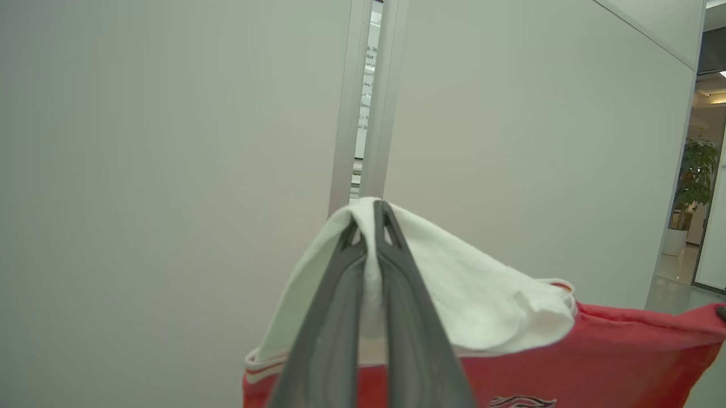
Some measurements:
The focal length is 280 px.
Can you tell me whether point (435, 137) or point (115, 170) is closer to the camera?
Answer:
point (115, 170)
How much distance separates the camera from point (505, 206)?
Answer:
20.8 inches.
Calculate the distance from point (656, 107) to point (435, 137).
Answer:
The distance is about 28.1 inches.
Point (115, 170) to point (632, 287), how far?
Answer:
That's roughly 45.7 inches.
What's the as-the-crow-flies distance from point (623, 283) to point (404, 175)?
Answer:
Roughly 29.1 inches in a straight line.
